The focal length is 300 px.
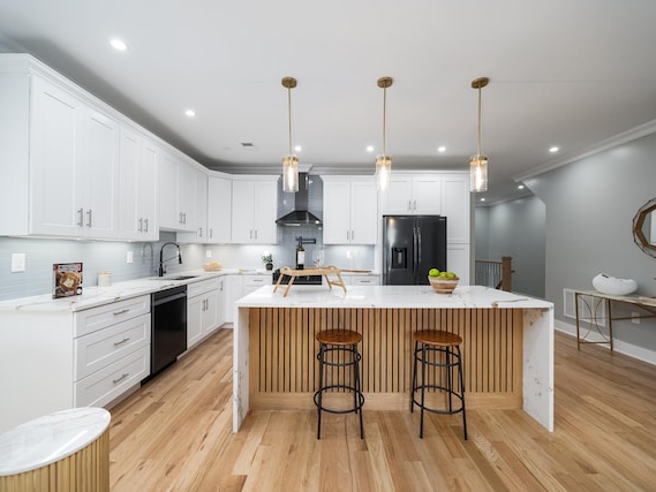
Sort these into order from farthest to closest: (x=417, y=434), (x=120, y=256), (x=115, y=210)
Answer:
(x=120, y=256) > (x=115, y=210) > (x=417, y=434)

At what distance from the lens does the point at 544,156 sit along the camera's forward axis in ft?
14.7

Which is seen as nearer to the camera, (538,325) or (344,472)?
(344,472)

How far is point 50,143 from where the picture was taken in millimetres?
2144

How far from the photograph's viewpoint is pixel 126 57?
229cm

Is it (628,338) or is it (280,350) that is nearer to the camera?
(280,350)

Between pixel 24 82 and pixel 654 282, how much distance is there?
19.8 ft

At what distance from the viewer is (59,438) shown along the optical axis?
1.18m

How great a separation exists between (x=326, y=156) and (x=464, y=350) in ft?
11.0

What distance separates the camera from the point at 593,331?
4.11 m

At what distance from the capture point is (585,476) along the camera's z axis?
1.67 meters

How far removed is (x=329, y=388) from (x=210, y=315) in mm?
2517

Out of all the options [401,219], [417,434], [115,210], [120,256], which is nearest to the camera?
[417,434]

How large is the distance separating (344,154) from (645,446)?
4207mm

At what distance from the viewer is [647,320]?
3406 mm

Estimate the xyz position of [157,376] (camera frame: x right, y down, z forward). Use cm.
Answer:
(-173, 132, 308)

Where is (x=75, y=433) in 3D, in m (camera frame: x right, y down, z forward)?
(-1.00, 0.74, 1.21)

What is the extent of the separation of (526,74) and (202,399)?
12.6 feet

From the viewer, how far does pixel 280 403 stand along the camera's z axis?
2.41 m

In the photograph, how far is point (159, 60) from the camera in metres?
2.33

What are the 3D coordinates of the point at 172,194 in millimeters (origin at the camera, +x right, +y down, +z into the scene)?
(-1967, -658, 3846)

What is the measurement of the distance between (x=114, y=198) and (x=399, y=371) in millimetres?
2923

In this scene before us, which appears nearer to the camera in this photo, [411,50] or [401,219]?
[411,50]
